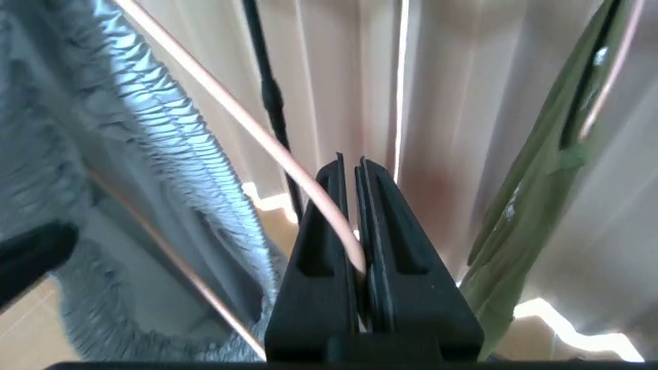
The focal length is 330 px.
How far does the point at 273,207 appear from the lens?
4.476ft

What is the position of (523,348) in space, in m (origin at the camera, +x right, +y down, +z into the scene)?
(0.579, 0.479, 0.970)

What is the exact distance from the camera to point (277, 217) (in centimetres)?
134.5

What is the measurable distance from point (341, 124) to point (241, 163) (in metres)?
0.530

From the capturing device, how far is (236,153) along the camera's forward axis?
1.172m

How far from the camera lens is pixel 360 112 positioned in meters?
0.771

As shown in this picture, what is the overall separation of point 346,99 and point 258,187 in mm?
656

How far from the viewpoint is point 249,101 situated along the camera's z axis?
0.917 m

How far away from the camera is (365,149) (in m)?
0.863

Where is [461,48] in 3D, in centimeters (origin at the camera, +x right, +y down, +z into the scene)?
(23.6, -24.3, 58.5)

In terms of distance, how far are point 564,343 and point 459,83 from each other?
2.742 feet

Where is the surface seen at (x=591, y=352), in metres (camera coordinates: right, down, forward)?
(0.730, 0.458, 0.909)

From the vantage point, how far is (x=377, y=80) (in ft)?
2.280

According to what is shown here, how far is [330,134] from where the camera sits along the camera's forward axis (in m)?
0.865

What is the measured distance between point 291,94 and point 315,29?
203 mm

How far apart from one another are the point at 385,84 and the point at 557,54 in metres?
0.303

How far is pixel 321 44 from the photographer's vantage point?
67.6 centimetres
